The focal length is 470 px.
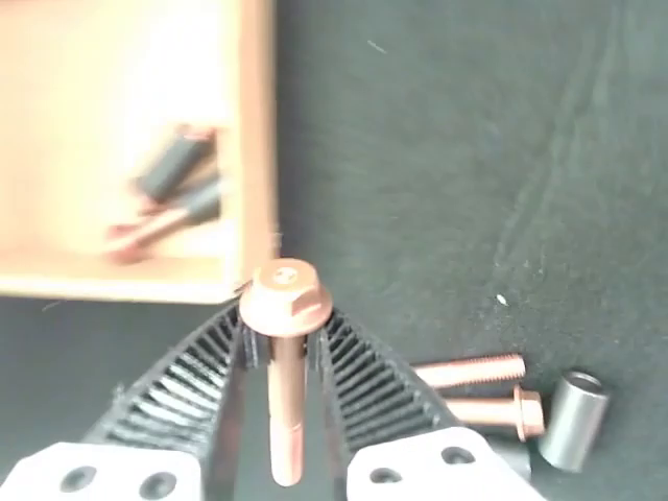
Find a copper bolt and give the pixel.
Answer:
(284, 419)

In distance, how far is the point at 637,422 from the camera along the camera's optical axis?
19.0 centimetres

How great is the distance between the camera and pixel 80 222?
254mm

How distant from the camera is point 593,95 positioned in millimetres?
171

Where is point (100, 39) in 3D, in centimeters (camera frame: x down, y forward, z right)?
(-10.0, 22.5, -11.1)

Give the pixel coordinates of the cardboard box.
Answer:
[258, 157]

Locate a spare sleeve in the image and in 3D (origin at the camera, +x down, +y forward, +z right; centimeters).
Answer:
(574,421), at (7.0, 19.3, 9.8)

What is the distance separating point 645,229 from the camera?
0.574 feet

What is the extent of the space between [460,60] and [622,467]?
0.586 feet

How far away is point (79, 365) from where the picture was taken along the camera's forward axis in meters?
0.292

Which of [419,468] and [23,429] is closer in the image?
[419,468]

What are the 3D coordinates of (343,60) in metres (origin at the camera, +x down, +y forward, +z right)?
(-0.079, 0.197, 0.004)

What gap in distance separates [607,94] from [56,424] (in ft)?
1.169

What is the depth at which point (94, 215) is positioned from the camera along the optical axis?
0.823ft

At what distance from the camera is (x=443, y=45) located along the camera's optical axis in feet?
0.601

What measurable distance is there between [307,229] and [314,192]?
18 millimetres

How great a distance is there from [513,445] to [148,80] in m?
0.235

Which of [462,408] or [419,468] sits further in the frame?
[462,408]

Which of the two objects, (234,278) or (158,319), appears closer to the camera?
(234,278)

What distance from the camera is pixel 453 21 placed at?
18.0 cm
